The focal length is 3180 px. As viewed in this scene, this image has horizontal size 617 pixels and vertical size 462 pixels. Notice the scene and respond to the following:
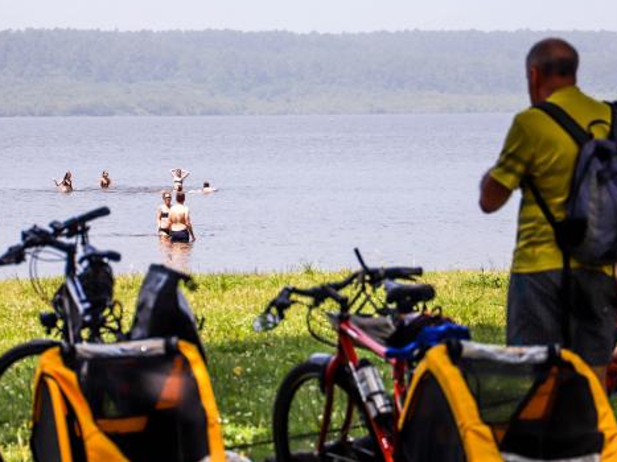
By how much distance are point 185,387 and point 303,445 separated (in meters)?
3.47

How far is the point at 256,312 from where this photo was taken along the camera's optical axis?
104ft

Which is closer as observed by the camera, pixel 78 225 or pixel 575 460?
pixel 575 460

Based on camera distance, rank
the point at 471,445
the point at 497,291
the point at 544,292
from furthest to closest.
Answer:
the point at 497,291 → the point at 544,292 → the point at 471,445

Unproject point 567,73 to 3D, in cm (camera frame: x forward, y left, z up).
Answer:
(1407, -115, 70)

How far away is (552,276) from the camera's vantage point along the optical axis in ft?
45.8

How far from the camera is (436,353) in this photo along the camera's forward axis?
11.6 metres

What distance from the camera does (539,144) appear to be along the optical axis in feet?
45.0

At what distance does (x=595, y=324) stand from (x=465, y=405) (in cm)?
306

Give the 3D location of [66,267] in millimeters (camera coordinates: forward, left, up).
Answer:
(15129, 1152, -173)

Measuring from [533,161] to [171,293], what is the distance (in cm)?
177

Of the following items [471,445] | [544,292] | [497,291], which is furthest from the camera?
[497,291]

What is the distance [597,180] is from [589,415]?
7.04ft

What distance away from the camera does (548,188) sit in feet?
45.3

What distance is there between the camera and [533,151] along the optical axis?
13.7 metres

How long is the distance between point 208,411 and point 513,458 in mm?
1176

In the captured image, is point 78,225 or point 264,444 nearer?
point 78,225

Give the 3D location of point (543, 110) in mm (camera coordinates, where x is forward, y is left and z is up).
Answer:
(13837, -1023, 526)

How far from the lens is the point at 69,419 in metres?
11.6

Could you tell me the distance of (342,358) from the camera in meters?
14.5

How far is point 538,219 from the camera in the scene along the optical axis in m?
13.9

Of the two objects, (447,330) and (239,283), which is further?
(239,283)

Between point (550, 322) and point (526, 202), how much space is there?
553 mm
